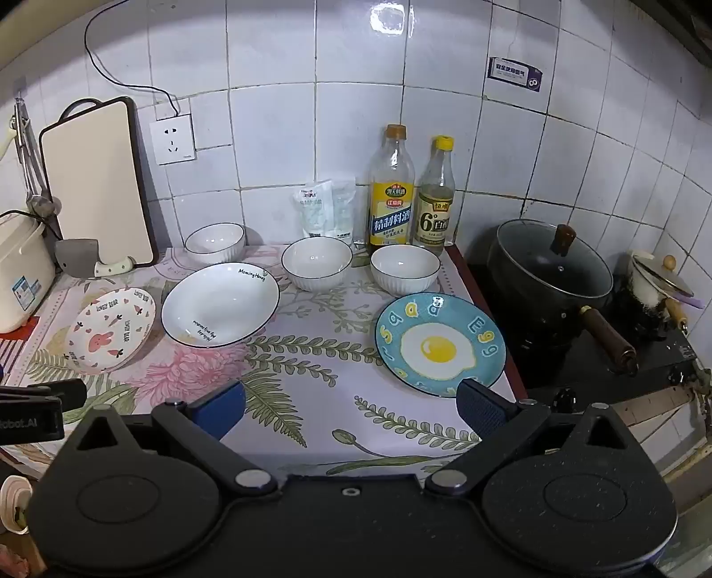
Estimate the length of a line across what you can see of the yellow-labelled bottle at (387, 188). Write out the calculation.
True size ≈ 7.8 cm
Endpoints: (370, 188), (413, 189)
Size in the image = √((413 − 370)² + (189 − 188)²) = 43 px
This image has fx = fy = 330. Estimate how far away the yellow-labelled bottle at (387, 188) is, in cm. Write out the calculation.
Distance from the camera = focal length × true size / size in the image = 330 × 7.8 / 43 = 59.9 cm
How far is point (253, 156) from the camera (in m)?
0.562
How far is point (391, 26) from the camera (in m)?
0.403
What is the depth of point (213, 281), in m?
0.569
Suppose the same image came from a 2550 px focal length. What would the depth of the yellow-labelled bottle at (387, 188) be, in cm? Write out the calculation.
Distance from the camera = focal length × true size / size in the image = 2550 × 7.8 / 43 = 462.6 cm
